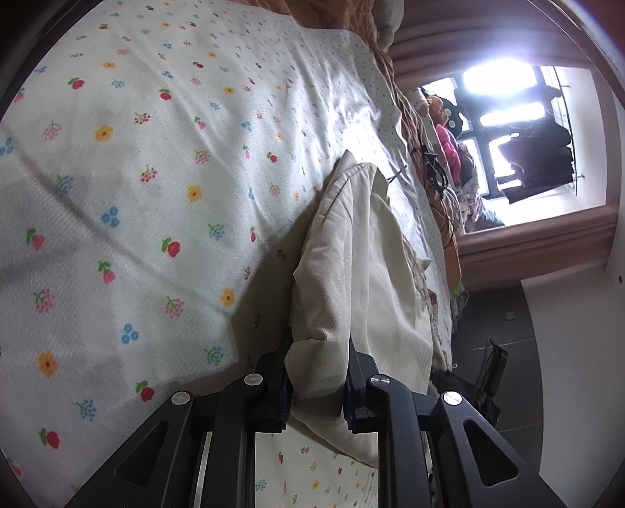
Guess how far the bed at (116, 176) is from the lens. (in centimetres)
roughly 5.8 cm
Estimate the camera's range to the woven floral cotton sheet at (137, 176). (in centimetres)
roughly 6.5 cm
Distance of the spot at pixel (149, 295) from the lens in centimetres?
roughly 6.7 cm
I wonder if the spot at pixel (171, 291) is further away from the camera than the spot at pixel (344, 65).
no
Looking at this photo, what's the depth of the spot at pixel (197, 252) in centimetres?
roughly 8.4 cm
Straight-line distance, the bed at (116, 176) to the woven floral cotton sheet at (137, 176) in centimetres?
roughly 0.9 cm
distance camera the spot at pixel (394, 302)
(in centimetres)
roughly 24.6 cm
Distance of the spot at pixel (355, 86) from the lens in centimetres?
roughly 41.5 cm
